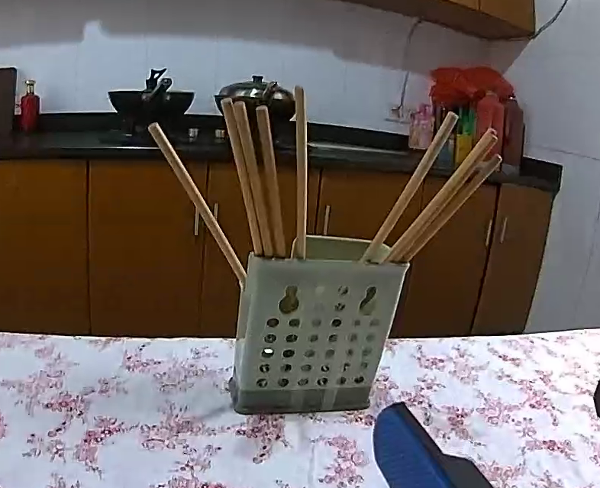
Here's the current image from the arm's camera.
Where in the image do you see a pale green perforated utensil holder, and how far from the camera (in m)? Write "unknown" for anything that's not in the picture.
x=315, y=334, 0.4 metres
is pixel x=228, y=150 more distant from the lens than pixel x=237, y=2
no
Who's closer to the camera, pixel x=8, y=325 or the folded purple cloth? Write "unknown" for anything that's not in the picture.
unknown
